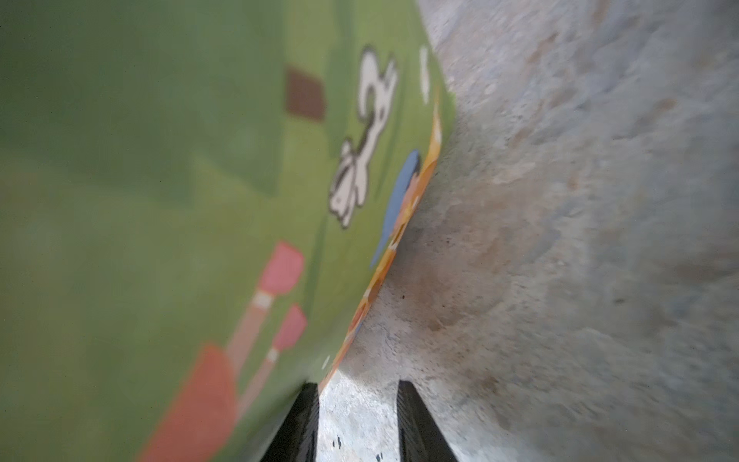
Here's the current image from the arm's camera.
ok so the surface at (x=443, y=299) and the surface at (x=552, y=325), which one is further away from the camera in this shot surface at (x=443, y=299)
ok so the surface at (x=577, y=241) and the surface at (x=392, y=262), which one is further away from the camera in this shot surface at (x=392, y=262)
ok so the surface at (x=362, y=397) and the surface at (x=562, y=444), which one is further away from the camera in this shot surface at (x=362, y=397)
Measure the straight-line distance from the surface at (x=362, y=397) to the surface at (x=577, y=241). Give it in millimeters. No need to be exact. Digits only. 142
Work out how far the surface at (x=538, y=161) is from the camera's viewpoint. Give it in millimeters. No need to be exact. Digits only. 106
